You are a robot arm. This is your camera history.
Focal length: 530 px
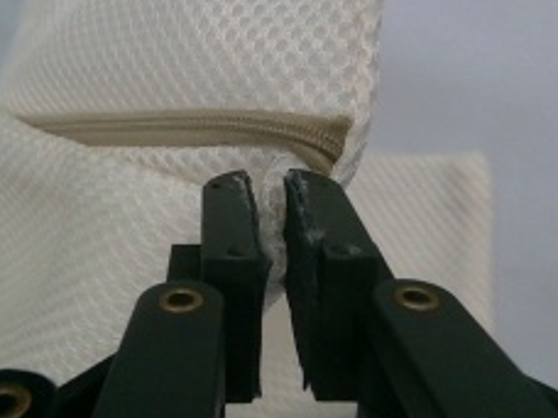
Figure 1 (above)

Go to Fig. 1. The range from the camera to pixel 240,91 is 0.151 m.
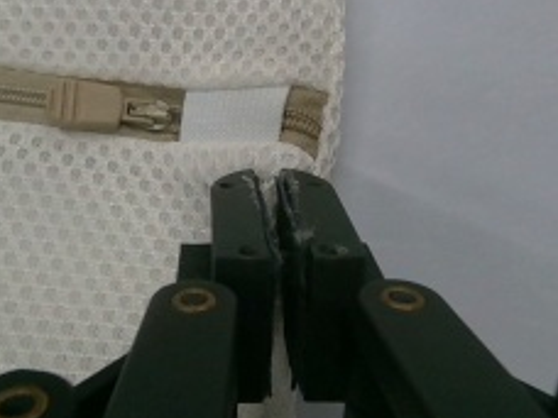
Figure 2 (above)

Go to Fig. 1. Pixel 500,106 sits 0.249 m from the camera.
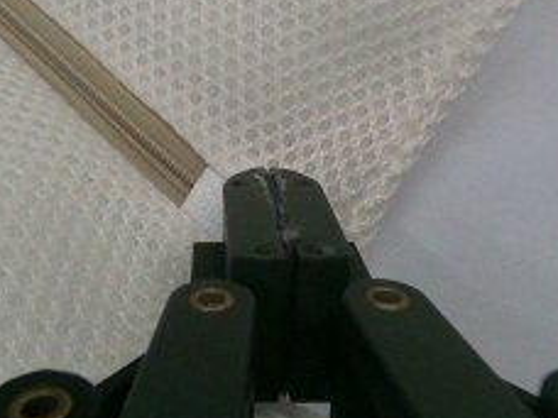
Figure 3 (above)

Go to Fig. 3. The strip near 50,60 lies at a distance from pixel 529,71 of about 0.116 m.
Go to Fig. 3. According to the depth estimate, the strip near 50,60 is 0.120 m from the camera.
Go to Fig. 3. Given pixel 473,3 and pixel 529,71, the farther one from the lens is pixel 529,71.
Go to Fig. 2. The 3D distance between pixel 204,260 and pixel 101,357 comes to 0.037 m.
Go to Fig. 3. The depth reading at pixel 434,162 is 0.124 m.
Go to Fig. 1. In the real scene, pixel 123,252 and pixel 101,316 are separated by 0.020 m, point to point.
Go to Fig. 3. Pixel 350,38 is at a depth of 0.107 m.
